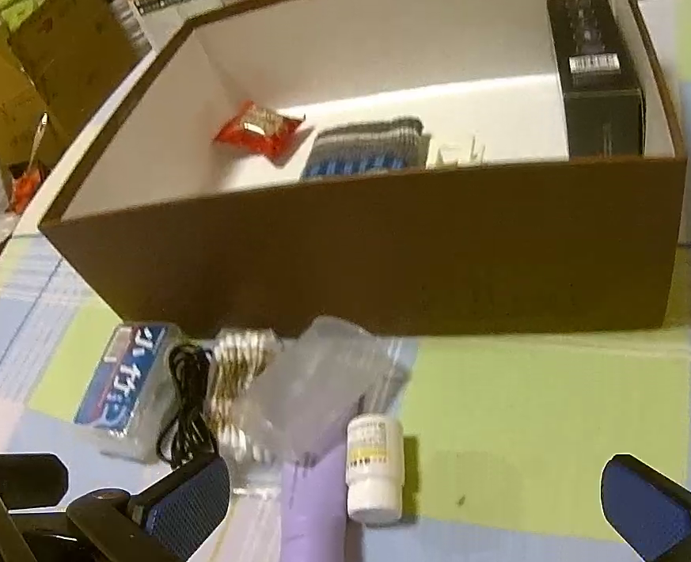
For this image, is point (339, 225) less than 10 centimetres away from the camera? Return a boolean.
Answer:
false
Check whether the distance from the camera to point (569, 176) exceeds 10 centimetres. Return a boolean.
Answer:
true
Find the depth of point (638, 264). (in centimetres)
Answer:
24.1 centimetres
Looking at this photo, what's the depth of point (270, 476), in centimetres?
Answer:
30.0 centimetres
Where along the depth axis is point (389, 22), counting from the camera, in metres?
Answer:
0.426 metres
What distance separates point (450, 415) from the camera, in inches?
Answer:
11.3 inches
